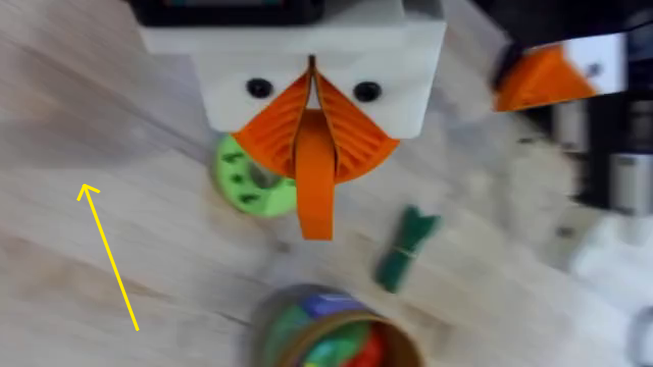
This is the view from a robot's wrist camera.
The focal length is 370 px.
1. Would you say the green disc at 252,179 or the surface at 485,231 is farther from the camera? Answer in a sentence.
Comparing the green disc at 252,179 with the surface at 485,231, the object at greater depth is the surface at 485,231.
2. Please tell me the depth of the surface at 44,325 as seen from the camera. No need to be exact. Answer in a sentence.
Relative to the camera, the surface at 44,325 sits at a depth of 309mm.
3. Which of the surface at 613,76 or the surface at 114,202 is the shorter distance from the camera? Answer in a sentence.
Of the surface at 613,76 and the surface at 114,202, the one in front from the camera's view is the surface at 613,76.
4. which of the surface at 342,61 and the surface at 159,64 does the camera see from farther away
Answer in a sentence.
Comparing the surface at 159,64 and the surface at 342,61, the more distant object is the surface at 159,64.
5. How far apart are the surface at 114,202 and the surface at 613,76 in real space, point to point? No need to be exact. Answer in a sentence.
The surface at 613,76 lies at a distance from the surface at 114,202 of about 406mm.
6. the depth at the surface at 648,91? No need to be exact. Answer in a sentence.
In camera coordinates, the surface at 648,91 has a depth of 288mm.
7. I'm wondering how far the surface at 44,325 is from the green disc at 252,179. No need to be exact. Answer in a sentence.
The green disc at 252,179 and the surface at 44,325 are 210mm apart.
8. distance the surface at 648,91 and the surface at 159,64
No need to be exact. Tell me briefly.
Straight-line distance, the surface at 648,91 to the surface at 159,64: 397mm.
